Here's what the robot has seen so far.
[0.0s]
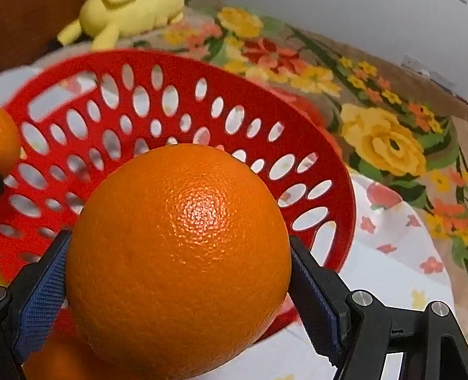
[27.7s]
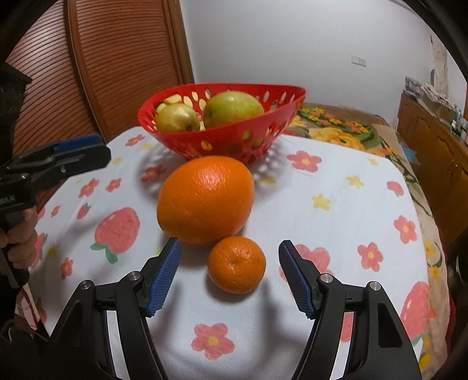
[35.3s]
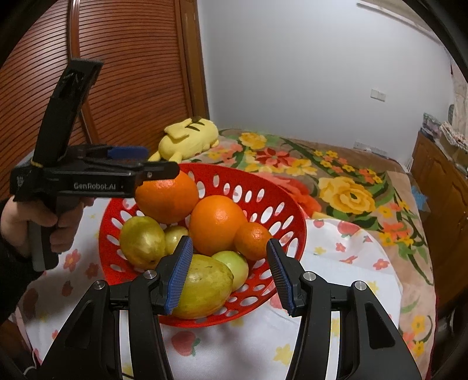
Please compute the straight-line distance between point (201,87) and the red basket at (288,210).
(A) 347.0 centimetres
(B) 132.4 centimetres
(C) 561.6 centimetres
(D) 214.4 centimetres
(D)

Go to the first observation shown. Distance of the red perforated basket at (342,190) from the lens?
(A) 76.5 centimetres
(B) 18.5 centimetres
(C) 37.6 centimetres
(B)

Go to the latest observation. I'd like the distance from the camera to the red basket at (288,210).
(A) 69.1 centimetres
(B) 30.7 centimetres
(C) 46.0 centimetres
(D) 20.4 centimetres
(D)

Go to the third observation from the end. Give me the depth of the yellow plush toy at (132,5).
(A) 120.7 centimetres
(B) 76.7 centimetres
(B)

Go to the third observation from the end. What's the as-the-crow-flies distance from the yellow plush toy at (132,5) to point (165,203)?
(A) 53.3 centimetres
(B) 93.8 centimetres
(B)

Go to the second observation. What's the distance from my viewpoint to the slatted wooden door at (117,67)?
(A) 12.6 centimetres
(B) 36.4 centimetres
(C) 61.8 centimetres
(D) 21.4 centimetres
(C)

